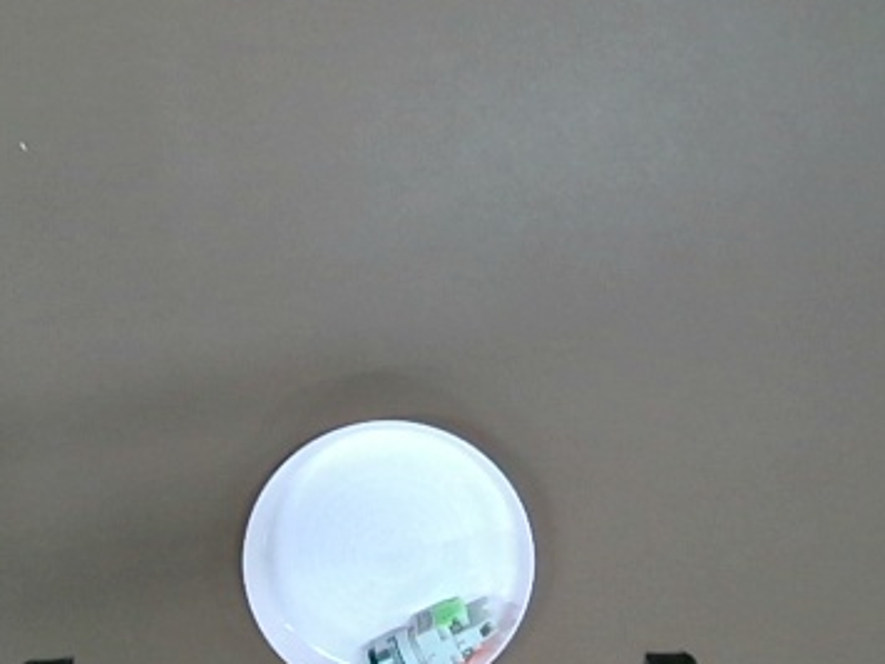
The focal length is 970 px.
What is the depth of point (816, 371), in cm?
62.1
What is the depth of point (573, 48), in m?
0.599
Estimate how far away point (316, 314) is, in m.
0.612
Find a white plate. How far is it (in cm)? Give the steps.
Position in the image: (386, 518)
Edge pixels: (244, 562), (533, 562)
Span in the image = 533 - 244 = 289 px
Actual span ≈ 18.4 cm
Distance from the camera = focal length × actual span / span in the image = 970 × 18.4 / 289 = 61.8 cm
